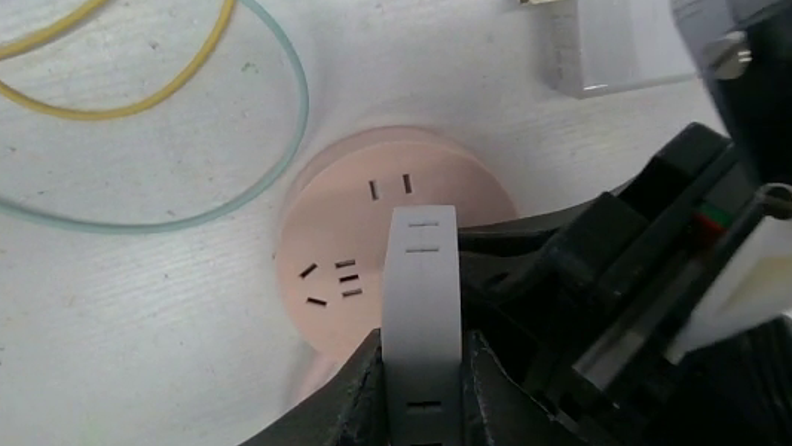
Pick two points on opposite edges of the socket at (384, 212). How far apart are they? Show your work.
True span ≈ 9.2 cm
Edges: (283, 297), (463, 147)
Span in pixels = √((463 − 283)² + (297 − 147)²) = 234 px
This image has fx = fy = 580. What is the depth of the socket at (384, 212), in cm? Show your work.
Depth = focal length × true span ÷ span in pixels = 580 × 9.2 ÷ 234 = 22.8 cm
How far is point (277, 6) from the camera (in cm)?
21.5
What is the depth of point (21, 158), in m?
0.212
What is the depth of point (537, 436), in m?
0.080
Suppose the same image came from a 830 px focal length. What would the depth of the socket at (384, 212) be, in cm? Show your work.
Depth = focal length × true span ÷ span in pixels = 830 × 9.2 ÷ 234 = 32.6 cm
